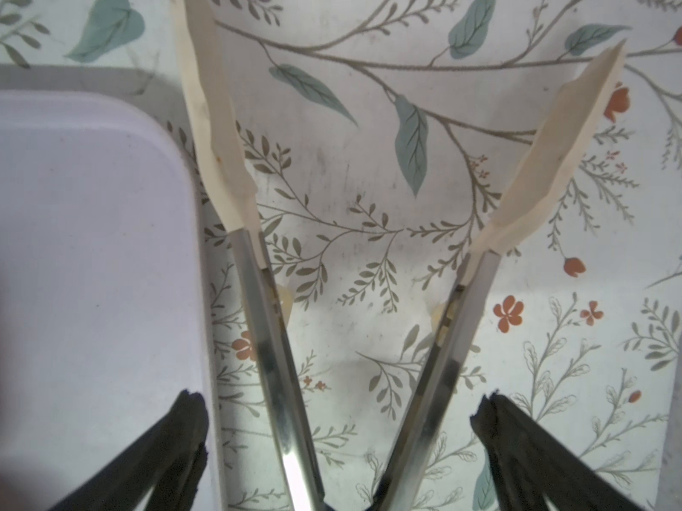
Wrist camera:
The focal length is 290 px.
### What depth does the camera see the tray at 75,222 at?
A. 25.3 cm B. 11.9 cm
B

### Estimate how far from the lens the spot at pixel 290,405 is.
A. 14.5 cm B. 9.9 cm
B

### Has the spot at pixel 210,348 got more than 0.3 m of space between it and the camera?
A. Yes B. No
B

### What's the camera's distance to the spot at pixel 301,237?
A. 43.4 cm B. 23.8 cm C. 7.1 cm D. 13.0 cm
D

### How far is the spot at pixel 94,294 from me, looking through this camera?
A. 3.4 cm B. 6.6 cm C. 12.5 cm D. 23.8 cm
C

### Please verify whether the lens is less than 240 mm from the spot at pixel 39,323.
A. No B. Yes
B

